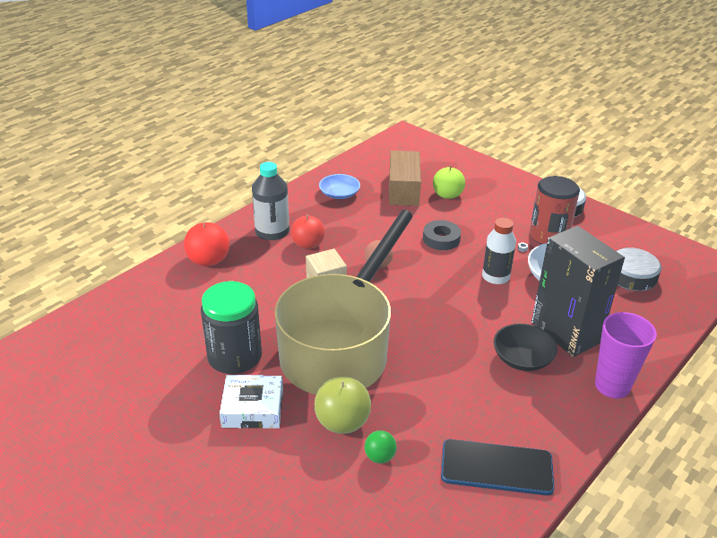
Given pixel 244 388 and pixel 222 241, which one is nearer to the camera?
pixel 244 388

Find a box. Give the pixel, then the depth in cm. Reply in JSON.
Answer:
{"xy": [576, 289], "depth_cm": 116.9}

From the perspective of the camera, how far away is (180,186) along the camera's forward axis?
2739 mm

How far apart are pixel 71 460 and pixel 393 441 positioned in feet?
1.410

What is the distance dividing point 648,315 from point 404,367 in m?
0.427

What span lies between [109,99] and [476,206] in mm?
2181

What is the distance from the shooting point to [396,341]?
1.252 meters

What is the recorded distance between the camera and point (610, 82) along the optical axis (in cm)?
344.5

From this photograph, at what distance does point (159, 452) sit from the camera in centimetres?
107.3

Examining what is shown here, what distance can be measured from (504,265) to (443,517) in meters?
0.490

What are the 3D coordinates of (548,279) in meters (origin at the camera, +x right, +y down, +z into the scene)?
(0.291, 0.016, 1.216)

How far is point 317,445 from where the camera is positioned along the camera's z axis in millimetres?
1087

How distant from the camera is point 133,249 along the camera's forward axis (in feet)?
8.031

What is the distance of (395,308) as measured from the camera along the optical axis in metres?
1.315

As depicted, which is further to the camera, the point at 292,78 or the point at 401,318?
the point at 292,78

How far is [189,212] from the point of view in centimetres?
261.4

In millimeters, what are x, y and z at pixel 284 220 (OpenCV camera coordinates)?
(-134, -89, 1446)

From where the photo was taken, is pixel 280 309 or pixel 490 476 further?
pixel 280 309
